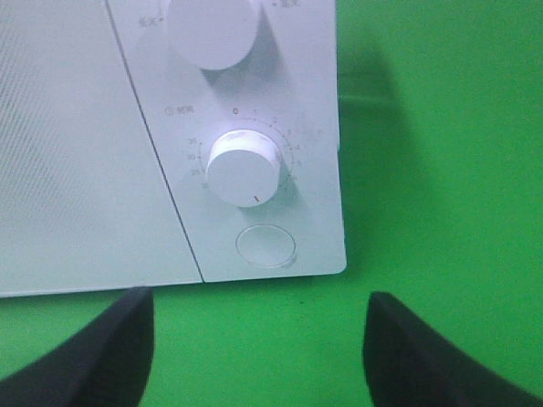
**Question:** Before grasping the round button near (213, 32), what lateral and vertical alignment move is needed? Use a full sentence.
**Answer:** To line the gripper up with the round button near (213, 32), it should move 2 cm left and 7 cm up.

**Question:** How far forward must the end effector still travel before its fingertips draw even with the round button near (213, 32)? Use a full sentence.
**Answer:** To be level with the round button near (213, 32), the gripper must still advance 9 cm.

